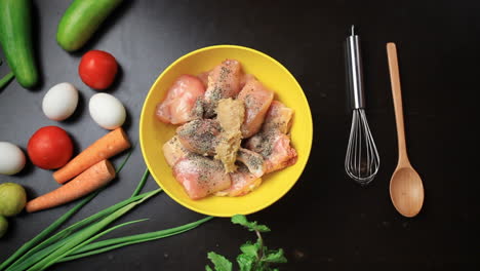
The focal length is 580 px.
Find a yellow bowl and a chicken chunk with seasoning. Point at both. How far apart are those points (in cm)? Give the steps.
Yellow bowl: pixel (166, 131), depth ~ 81.3 cm
Chicken chunk with seasoning: pixel (201, 176), depth ~ 77.0 cm
Gap across the image ~ 7.9 cm
Depth gap = 81.3 - 77.0 = 4.3 cm
Distance = sqrt(gap across the image**2 + depth gap**2) = sqrt(7.9**2 + 4.3**2) = 9.0 cm
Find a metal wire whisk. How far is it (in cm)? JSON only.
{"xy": [359, 128], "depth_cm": 88.8}
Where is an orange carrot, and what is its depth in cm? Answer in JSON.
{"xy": [75, 187], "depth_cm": 84.5}
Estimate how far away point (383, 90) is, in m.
0.893
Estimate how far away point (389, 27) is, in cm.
90.6
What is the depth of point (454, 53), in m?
0.916
